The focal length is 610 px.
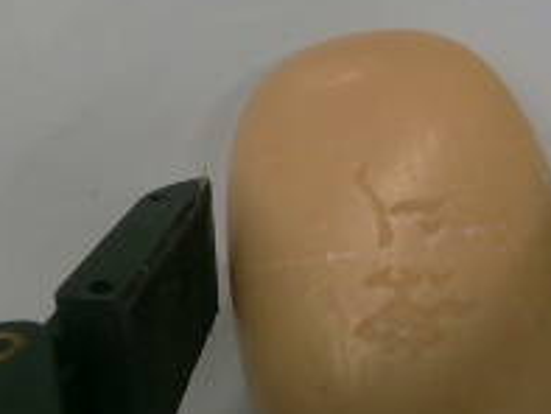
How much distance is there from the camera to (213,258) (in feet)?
0.316

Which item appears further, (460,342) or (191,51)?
(191,51)

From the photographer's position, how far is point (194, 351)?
0.088m

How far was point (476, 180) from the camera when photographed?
0.080 meters

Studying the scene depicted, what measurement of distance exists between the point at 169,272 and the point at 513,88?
8.4 centimetres

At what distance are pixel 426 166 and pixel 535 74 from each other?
0.193 ft

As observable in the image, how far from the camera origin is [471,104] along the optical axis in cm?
8.5

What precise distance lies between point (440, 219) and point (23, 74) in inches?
4.21

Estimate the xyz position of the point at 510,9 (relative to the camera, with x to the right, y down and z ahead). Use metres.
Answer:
(0.052, -0.044, 0.128)

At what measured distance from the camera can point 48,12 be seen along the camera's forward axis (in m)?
0.147

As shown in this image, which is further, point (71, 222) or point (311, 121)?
point (71, 222)

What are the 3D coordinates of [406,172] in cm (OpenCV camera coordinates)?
(1.8, -0.5, 8.1)

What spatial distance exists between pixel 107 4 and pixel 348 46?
0.244 feet

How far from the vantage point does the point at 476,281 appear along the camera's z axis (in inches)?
2.98

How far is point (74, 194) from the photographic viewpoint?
13.3 cm

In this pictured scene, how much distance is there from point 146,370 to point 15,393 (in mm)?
15

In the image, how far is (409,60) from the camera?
3.55 inches

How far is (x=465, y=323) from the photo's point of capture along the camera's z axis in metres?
0.074

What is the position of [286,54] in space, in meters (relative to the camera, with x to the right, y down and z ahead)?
(0.003, -0.034, 0.134)

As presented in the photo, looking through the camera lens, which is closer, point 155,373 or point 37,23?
point 155,373

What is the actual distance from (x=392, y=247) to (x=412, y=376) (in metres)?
0.016
